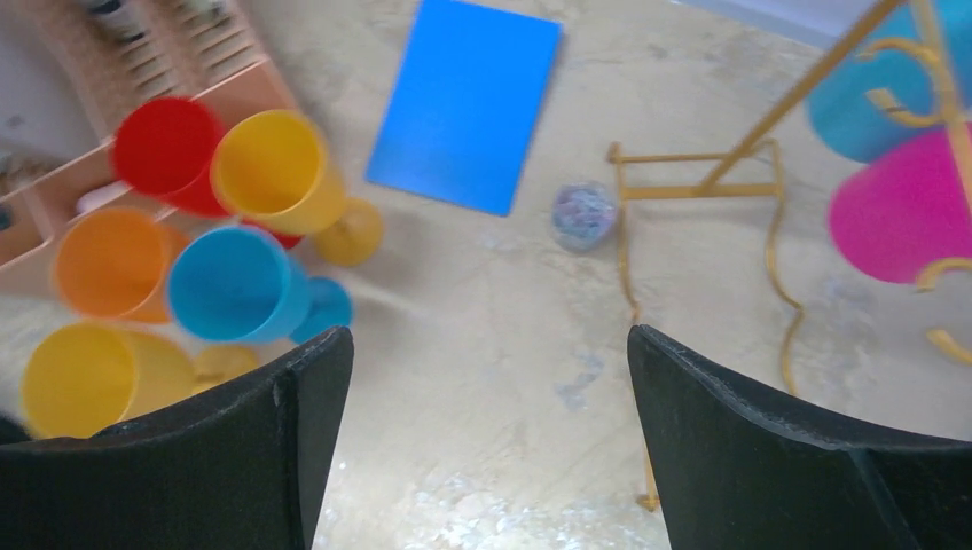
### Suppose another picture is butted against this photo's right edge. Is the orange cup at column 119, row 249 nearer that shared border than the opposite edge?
no

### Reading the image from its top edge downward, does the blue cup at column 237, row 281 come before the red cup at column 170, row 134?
no

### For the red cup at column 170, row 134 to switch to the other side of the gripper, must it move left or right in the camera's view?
right

